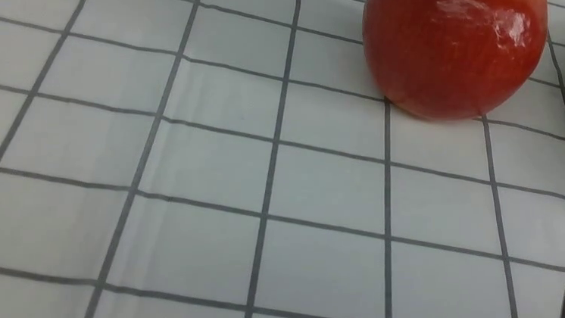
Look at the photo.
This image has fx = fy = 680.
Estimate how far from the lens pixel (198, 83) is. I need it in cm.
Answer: It's about 29.2 cm away.
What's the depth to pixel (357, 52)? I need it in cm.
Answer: About 32.8 cm.
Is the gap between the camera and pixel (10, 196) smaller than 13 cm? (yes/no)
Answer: no
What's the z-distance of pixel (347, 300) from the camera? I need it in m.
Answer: Its depth is about 0.230 m.
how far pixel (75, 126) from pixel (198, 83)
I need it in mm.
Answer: I get 54 mm.
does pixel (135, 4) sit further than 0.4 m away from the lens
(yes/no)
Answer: no
